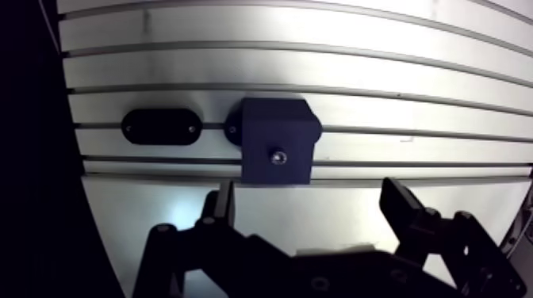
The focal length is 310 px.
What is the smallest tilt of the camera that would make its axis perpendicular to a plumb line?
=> Approx. 64°
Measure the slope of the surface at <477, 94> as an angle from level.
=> Approx. 0°
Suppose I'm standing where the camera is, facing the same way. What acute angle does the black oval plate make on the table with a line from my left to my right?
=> Approx. 5°
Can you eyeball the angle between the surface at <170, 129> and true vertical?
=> Approx. 68°
